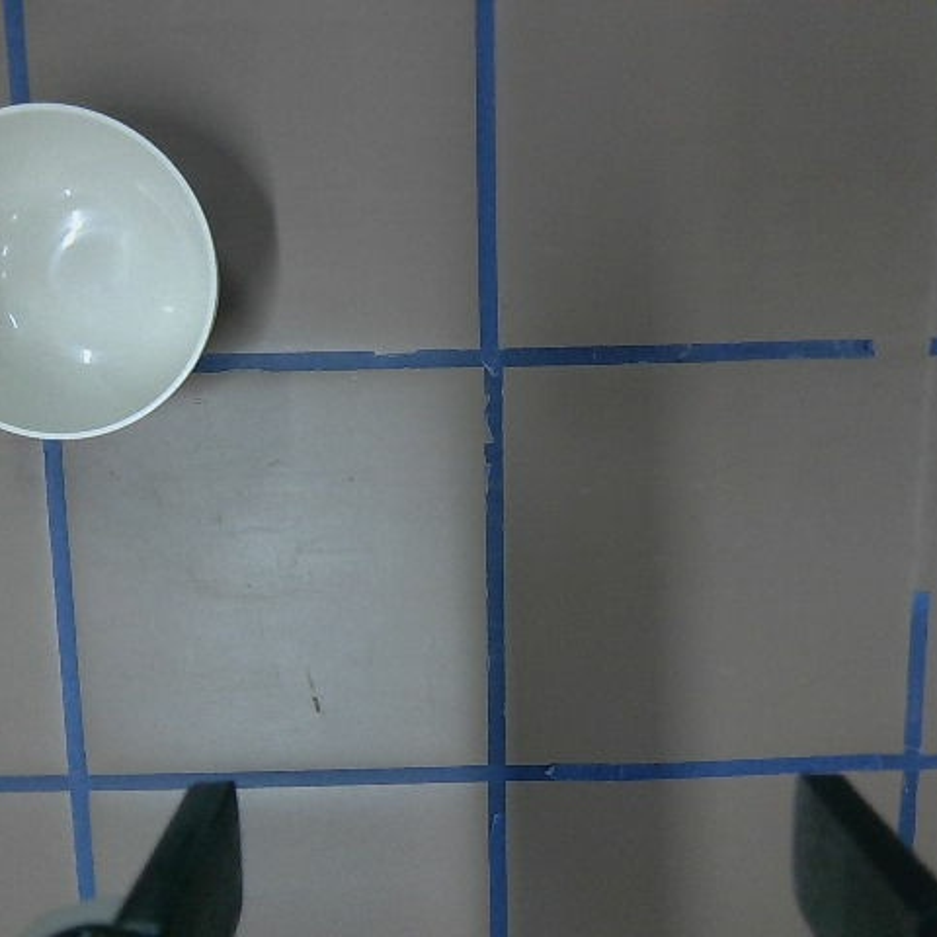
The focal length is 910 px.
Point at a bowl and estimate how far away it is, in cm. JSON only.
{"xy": [51, 268], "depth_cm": 48.4}
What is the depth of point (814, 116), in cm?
46.6
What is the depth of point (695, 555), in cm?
51.7
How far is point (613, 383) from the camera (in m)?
0.496
